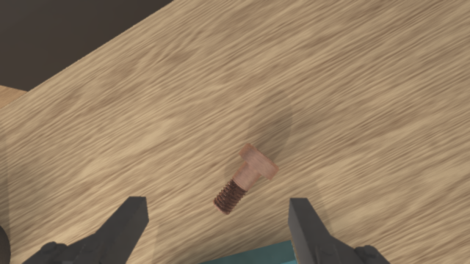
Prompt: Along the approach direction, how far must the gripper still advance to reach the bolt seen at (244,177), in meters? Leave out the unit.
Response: 0.077

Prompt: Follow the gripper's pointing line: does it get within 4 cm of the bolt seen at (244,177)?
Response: Yes.

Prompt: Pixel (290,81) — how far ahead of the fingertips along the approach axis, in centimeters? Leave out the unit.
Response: 13.1

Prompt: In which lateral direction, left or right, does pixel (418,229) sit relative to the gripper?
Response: right

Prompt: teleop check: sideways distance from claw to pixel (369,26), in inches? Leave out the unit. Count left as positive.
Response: -5.4

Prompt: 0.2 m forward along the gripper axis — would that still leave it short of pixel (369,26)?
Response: No.

